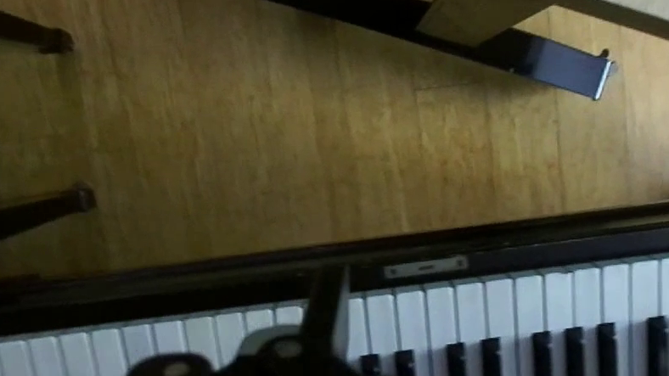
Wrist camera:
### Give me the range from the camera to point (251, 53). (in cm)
About 120.0 centimeters from the camera.

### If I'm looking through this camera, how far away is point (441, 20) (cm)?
It's about 87.3 centimeters away.

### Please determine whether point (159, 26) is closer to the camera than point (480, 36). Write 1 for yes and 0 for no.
0

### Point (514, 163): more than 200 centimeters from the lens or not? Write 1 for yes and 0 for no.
0

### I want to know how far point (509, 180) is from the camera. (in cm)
About 120.0 centimeters from the camera.

